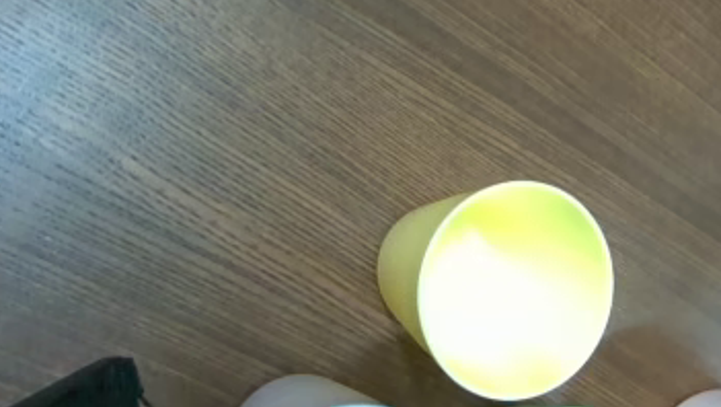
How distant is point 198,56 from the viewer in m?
0.282

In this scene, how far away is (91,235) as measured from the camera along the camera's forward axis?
0.274 metres

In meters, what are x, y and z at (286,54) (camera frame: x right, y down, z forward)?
(-0.031, -0.064, 0.291)

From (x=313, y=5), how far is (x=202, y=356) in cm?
15.4

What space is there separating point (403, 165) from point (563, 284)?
0.092m

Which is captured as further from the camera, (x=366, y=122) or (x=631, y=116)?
(x=631, y=116)

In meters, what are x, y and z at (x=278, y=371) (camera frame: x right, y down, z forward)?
(-0.033, 0.069, 0.293)

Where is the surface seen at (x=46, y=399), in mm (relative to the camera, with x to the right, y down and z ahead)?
(-36, 23, 86)

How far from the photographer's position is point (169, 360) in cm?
28.2

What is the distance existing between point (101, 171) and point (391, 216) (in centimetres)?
11.8

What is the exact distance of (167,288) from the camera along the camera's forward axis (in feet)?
0.923

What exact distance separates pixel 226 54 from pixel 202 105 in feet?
0.078

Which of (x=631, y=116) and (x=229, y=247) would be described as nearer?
(x=229, y=247)

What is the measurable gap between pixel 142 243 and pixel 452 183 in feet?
0.440

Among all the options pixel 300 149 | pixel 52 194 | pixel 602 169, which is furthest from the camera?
pixel 602 169

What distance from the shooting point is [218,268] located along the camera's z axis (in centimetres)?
28.6

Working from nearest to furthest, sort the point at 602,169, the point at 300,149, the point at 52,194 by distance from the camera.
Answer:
the point at 52,194, the point at 300,149, the point at 602,169

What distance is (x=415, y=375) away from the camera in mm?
308

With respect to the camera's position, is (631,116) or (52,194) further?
(631,116)

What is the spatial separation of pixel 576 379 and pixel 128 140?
0.772ft

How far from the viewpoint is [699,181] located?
1.148 ft

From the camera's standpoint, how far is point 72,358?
0.897 feet

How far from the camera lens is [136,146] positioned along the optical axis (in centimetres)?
27.7
